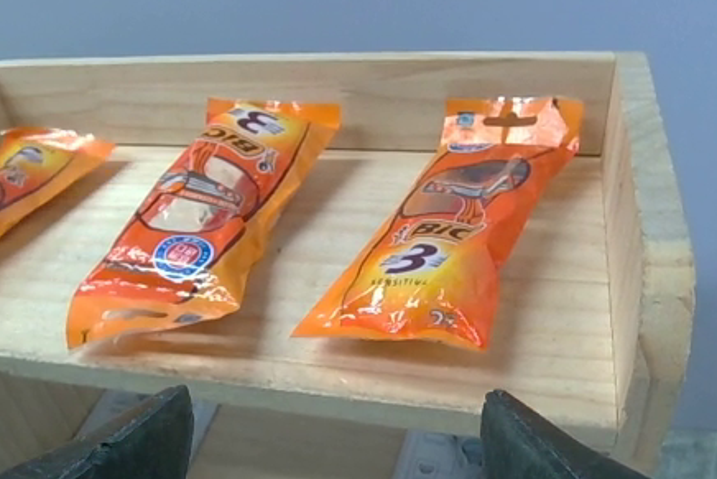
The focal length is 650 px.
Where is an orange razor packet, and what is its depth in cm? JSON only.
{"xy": [180, 262], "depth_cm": 26.5}
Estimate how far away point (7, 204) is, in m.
0.329
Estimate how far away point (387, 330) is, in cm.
23.2
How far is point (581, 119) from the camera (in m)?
0.319
